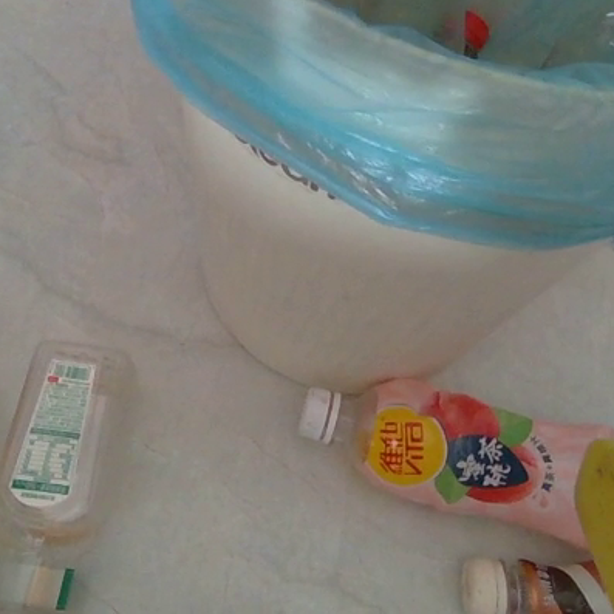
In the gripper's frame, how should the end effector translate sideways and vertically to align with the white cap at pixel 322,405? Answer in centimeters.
3.1 right; 17.0 down

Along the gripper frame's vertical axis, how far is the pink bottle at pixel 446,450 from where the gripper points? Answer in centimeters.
17.6 down

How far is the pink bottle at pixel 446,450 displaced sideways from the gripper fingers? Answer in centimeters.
9.7 right

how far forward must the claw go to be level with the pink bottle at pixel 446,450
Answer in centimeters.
18.1

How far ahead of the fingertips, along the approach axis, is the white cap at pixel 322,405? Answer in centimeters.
21.1

